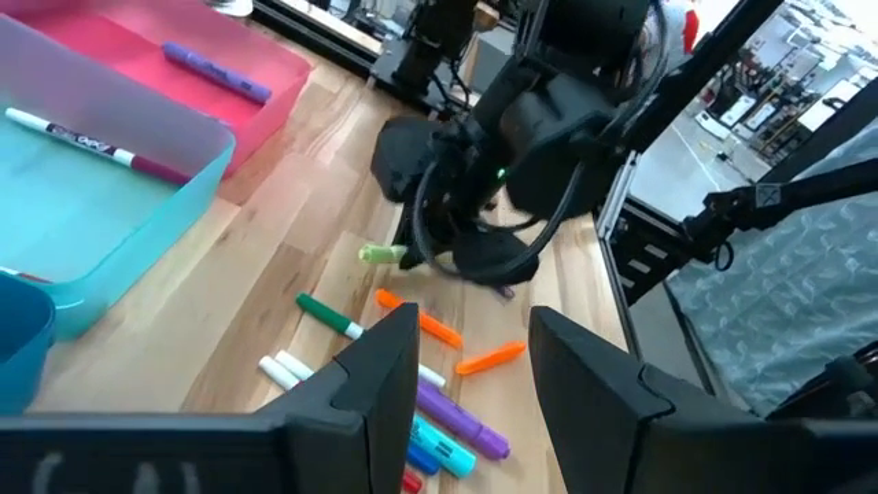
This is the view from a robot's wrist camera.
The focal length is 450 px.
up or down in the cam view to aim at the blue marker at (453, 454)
Down.
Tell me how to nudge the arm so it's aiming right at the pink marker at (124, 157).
11 inches to the left; 0 inches up.
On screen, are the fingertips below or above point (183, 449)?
Above.
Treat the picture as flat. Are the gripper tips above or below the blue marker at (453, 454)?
Above.
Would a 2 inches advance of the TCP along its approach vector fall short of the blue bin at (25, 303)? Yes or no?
Yes.
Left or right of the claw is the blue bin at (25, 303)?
Left.
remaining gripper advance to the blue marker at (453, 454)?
6 inches.
